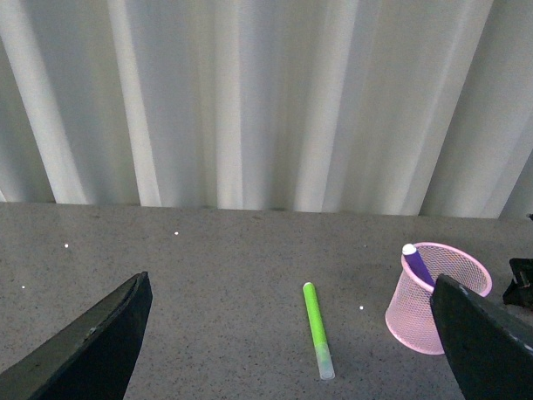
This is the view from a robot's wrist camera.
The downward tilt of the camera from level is 29 deg.
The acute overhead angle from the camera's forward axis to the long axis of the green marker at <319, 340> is 6 deg.
